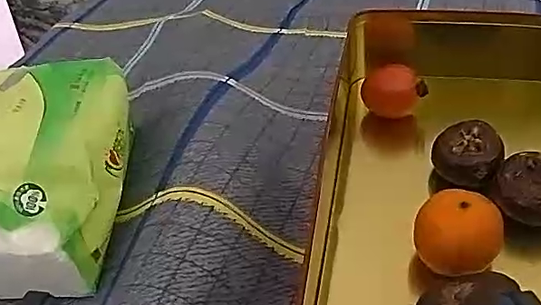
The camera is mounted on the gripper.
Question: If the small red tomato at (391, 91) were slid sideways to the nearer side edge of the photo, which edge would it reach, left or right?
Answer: Right.

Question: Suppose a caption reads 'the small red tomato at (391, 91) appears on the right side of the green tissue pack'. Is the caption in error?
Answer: No.

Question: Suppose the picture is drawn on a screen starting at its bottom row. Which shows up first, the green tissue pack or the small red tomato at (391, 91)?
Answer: The green tissue pack.

